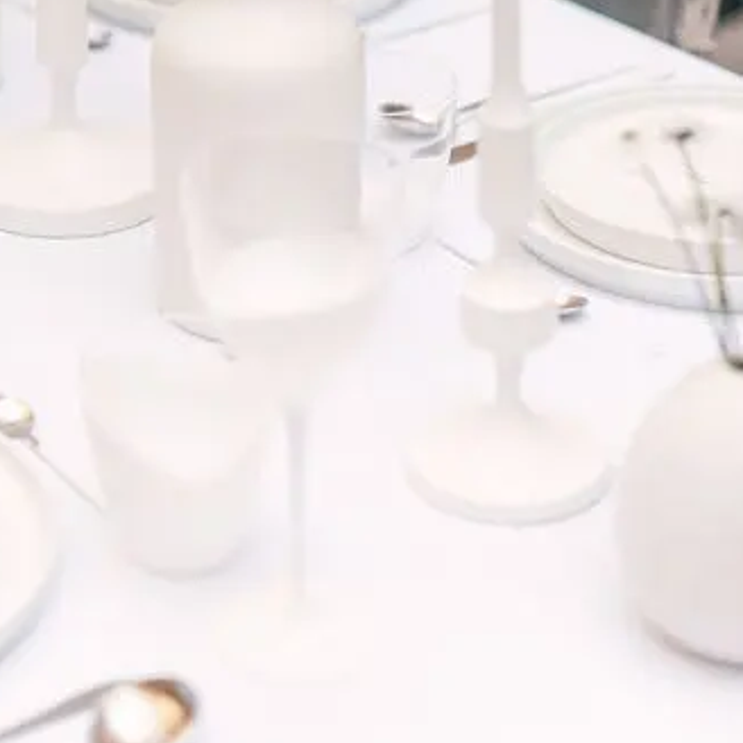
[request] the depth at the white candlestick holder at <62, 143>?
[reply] 213.0cm.
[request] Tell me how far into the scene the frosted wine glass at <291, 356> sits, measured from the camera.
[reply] 166.6cm.
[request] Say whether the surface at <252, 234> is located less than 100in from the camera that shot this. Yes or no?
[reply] Yes.
